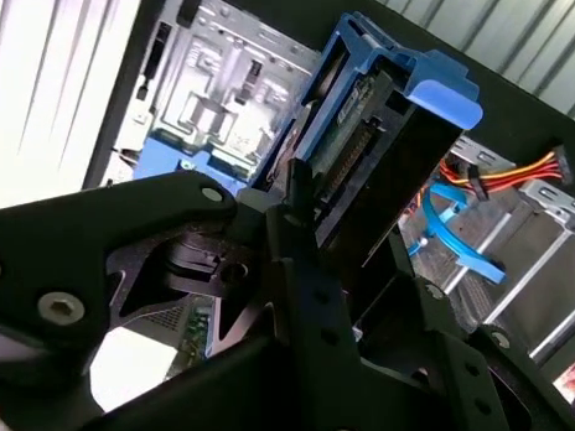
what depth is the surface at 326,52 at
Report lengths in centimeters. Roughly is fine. about 22 cm
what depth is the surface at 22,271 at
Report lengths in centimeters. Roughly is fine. about 7 cm
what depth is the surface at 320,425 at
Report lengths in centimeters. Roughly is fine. about 7 cm
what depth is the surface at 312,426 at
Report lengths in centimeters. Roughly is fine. about 7 cm
